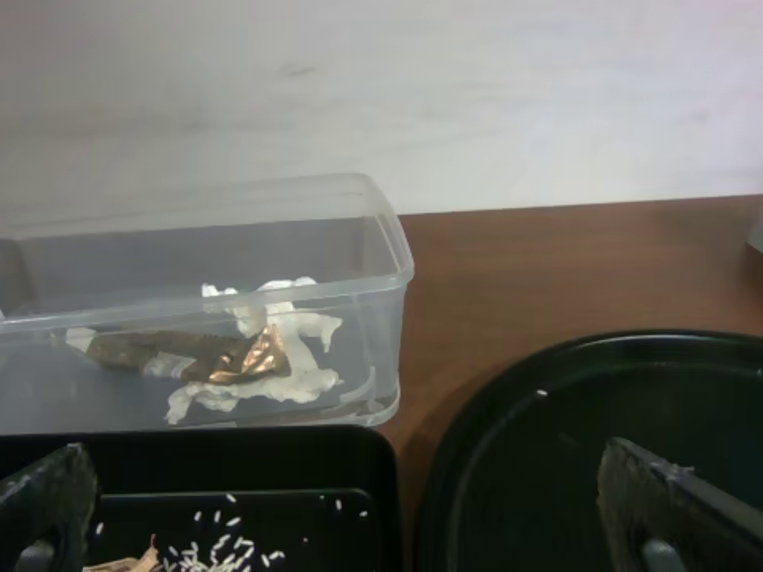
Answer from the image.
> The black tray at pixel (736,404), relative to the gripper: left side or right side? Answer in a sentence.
Measured against the claw, the black tray at pixel (736,404) lies right.
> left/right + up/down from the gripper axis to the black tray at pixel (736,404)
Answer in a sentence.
The sideways and vertical offset from the gripper's axis to the black tray at pixel (736,404) is 24.6 cm to the right and 13.8 cm down.
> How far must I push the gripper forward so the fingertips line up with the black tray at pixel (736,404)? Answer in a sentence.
For the fingertips to be even with the black tray at pixel (736,404), the arm must advance 19.0 cm.
